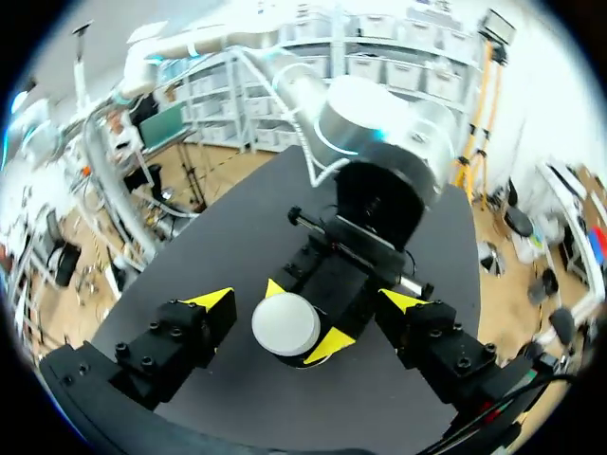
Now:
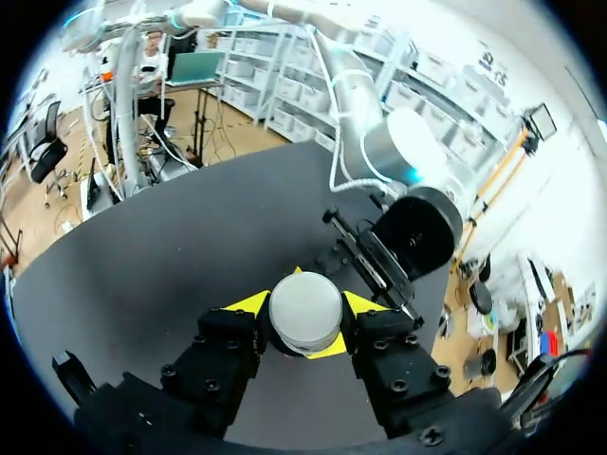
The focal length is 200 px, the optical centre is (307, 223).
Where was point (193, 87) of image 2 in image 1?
[170, 144]
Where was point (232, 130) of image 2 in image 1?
[224, 166]
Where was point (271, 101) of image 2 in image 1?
[249, 125]
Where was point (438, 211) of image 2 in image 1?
[382, 167]
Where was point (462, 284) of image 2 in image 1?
[497, 217]
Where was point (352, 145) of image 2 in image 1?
[312, 136]
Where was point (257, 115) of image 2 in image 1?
[241, 142]
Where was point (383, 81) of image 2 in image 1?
[338, 59]
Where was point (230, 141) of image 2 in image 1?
[226, 177]
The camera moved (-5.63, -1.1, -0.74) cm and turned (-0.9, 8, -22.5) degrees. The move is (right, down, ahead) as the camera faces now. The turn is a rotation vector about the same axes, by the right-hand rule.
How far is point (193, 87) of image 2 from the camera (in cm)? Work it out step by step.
In image 1: (170, 144)
Lens distortion: too large to triangulate
Depth by eye ≈ 94.2 cm
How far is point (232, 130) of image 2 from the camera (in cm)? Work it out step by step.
In image 1: (224, 166)
Lens distortion: too large to triangulate
Depth by eye ≈ 210.3 cm
